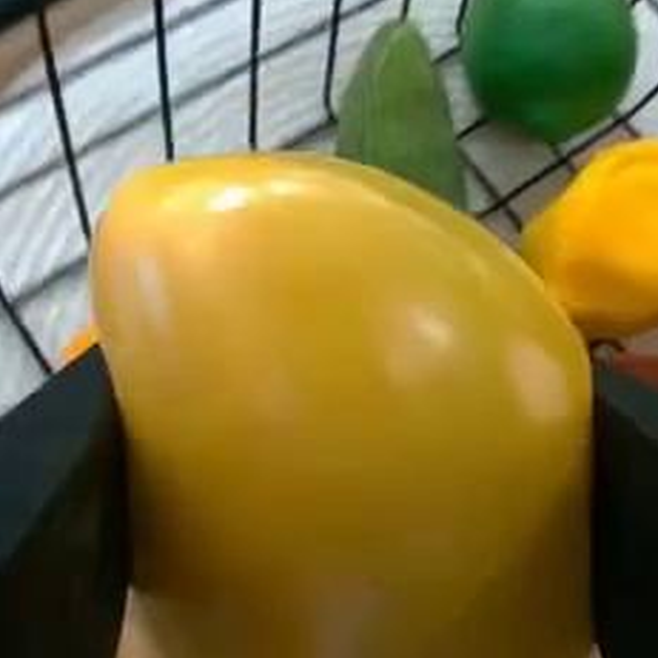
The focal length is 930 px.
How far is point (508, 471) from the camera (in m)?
0.08
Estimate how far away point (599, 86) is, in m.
0.27
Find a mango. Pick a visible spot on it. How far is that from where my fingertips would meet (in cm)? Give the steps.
Where the fingertips would meet: at (362, 392), depth ≈ 11.0 cm
Mango: at (340, 434), depth ≈ 8.1 cm
Ahead = object depth - fingertip depth = 8.1 - 11.0 = -2.9 cm
Right of the fingertips ≈ -0.5 cm
Down from the fingertips ≈ -0.1 cm
Distance = √(ahead² + right² + down²) = √((-2.9)² + (-0.5)² + (-0.1)²) = 2.9 cm
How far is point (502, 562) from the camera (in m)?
0.08
